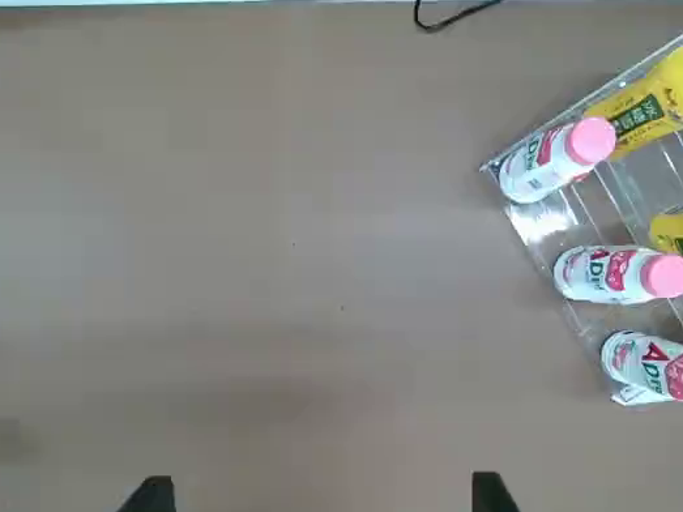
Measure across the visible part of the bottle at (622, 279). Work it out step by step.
Actual size ≈ 5.7 cm
Endpoints: (622, 246), (622, 303)
Apparent size = 303 − 246 = 57 px
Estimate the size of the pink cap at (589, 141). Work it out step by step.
Actual size ≈ 4.2 cm
Endpoints: (566, 141), (615, 141)
Apparent size = 615 − 566 = 49 px
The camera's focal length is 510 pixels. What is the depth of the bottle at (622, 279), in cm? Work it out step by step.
Distance from the camera = focal length × actual size / apparent size = 510 × 5.7 / 57 = 51.0 cm
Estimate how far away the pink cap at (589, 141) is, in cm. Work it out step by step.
Distance from the camera = focal length × actual size / apparent size = 510 × 4.2 / 49 = 43.7 cm
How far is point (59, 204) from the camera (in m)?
0.64
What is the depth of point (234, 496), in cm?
66.6
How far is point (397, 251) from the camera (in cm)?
64.5
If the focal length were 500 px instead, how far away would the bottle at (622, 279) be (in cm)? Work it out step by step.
Distance from the camera = focal length × actual size / apparent size = 500 × 5.7 / 57 = 50.0 cm
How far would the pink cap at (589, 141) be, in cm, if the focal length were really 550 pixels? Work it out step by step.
Distance from the camera = focal length × actual size / apparent size = 550 × 4.2 / 49 = 47.1 cm
